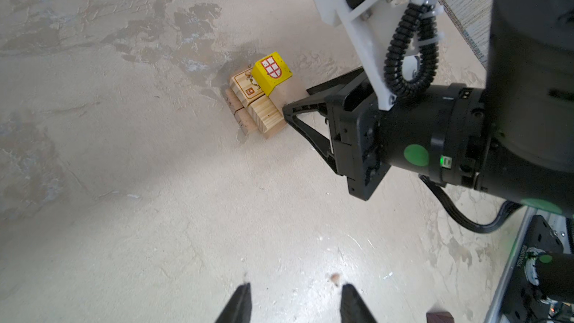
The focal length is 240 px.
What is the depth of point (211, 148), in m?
0.257
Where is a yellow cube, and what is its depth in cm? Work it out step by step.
Position in the image: (270, 69)
Opposite edges: (257, 82), (284, 62)
Apparent size = √((284 − 257)² + (82 − 62)²) = 34 px
Real size ≈ 3.3 cm
Distance from the camera = focal length × real size ÷ apparent size = 240 × 3.3 ÷ 34 = 23.3 cm
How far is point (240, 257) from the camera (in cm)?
23.8
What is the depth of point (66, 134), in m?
0.214
